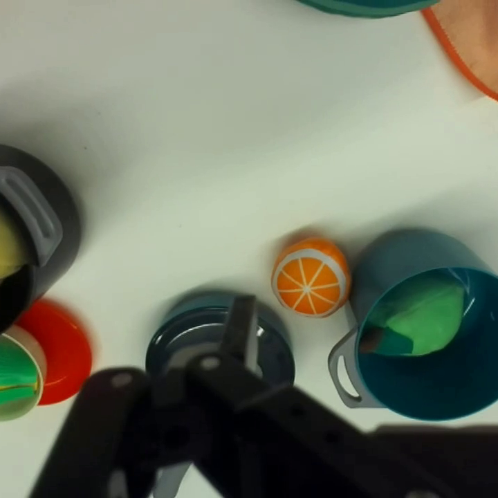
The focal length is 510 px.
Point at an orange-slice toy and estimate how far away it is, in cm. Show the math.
Position in the image: (312, 275)
Opposite edges: (272, 277), (350, 277)
Size in the image = 350 - 272 = 78 px
Real size: about 5.4 cm
Distance from the camera = focal length * real size / size in the image = 510 * 5.4 / 78 = 35.3 cm
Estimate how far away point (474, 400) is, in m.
0.350
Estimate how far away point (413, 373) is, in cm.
38.1
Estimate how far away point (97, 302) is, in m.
0.393
